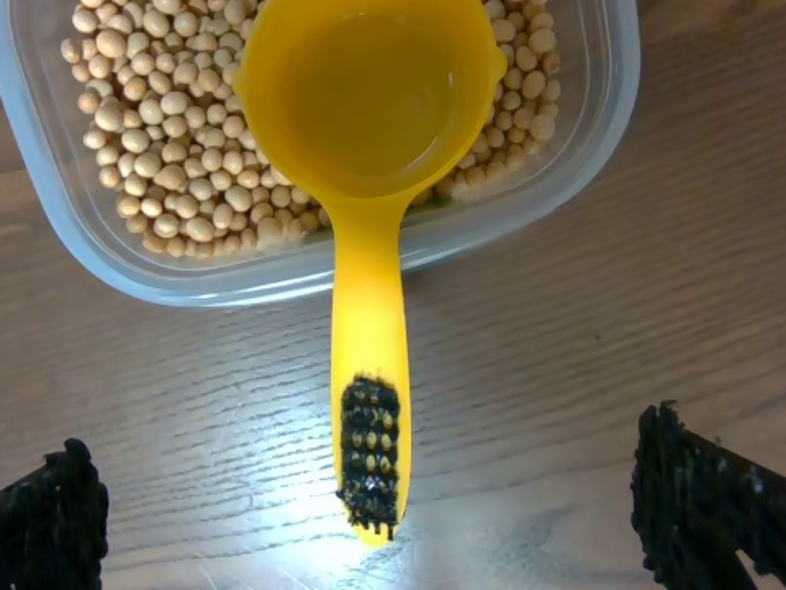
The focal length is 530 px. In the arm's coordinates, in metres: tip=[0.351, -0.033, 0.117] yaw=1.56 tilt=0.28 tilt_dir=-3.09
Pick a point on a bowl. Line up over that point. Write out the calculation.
Bowl: at (27, 27)
Spot straight below the gripper: (356, 396)
Gap right in the picture ≈ -0.086 m
Gap up in the picture ≈ 0.096 m
Picture right, in the arm's axes = (cos(yaw), sin(yaw)) = (cos(1.56), sin(1.56)) = (0.011, 1.000)
Picture up, in the arm's axes = (-sin(yaw), cos(yaw)) = (-1.000, 0.011)
Move = gap right * picture right + gap up * picture up = -0.086 * (0.011, 1.000) + 0.096 * (-1.000, 0.011) = (-0.097, -0.085) m
New position = tip + move = (0.351, -0.033) + (-0.097, -0.085) = (0.254, -0.118) m
Length of the move = sqrt((-0.097)^2 + (-0.085)^2) = 0.129 m
Lined up before the move (within 0.02 m)? 0.129 >= 0.02, so no
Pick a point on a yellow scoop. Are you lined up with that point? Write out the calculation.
Yellow scoop: at (369, 74)
Spot straight below the gripper: (356, 396)
Gap right in the picture ≈ 0.003 m
Gap up in the picture ≈ 0.086 m
Picture right, in the arm's axes = (cos(yaw), sin(yaw)) = (cos(1.56), sin(1.56)) = (0.011, 1.000)
Picture up, in the arm's axes = (-sin(yaw), cos(yaw)) = (-1.000, 0.011)
Move = gap right * picture right + gap up * picture up = 0.003 * (0.011, 1.000) + 0.086 * (-1.000, 0.011) = (-0.086, 0.004) m
New position = tip + move = (0.351, -0.033) + (-0.086, 0.004) = (0.265, -0.029) m
Length of the move = sqrt((-0.086)^2 + 0.004^2) = 0.086 m
Lined up (within 0.02 m)? 0.086 >= 0.02, so no
